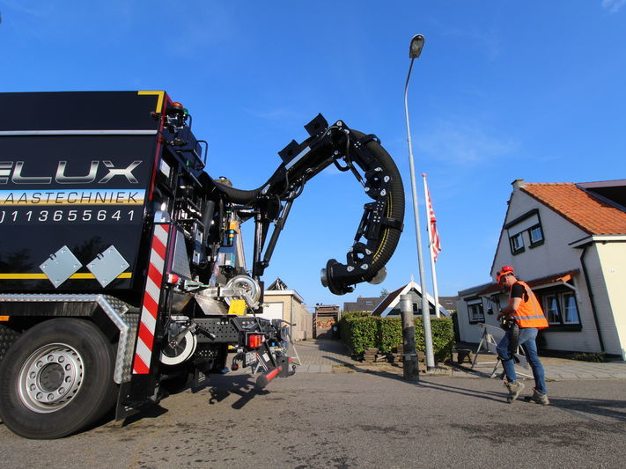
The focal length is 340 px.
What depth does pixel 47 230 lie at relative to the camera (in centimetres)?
362

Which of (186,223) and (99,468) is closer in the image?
(99,468)

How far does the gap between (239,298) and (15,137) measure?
3108 millimetres

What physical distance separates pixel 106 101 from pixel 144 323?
8.67 ft

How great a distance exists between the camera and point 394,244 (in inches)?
159

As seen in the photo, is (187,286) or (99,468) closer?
(99,468)

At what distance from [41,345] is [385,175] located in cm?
401

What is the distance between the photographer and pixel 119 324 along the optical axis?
125 inches

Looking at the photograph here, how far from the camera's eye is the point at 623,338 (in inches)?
366

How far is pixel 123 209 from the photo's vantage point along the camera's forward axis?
365 cm

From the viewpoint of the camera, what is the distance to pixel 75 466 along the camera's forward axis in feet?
8.40

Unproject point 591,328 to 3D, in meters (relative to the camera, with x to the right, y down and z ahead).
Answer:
(8.52, 2.88, 10.23)

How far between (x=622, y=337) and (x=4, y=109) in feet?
45.7

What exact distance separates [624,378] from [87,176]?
30.7 ft

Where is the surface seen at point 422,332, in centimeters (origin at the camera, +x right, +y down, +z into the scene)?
(325, 290, 1009)

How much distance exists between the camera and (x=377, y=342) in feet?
33.1

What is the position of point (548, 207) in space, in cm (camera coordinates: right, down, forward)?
(872, -101, 1239)

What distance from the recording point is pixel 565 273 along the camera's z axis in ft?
36.6

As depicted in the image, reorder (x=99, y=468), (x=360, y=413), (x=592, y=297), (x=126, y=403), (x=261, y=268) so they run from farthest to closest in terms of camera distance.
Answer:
(x=592, y=297), (x=261, y=268), (x=360, y=413), (x=126, y=403), (x=99, y=468)

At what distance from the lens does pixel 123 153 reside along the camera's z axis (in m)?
3.86

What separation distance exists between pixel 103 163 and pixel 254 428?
10.6 feet

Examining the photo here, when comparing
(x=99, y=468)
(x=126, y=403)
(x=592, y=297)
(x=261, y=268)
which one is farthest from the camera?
(x=592, y=297)

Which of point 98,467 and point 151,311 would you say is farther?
point 151,311
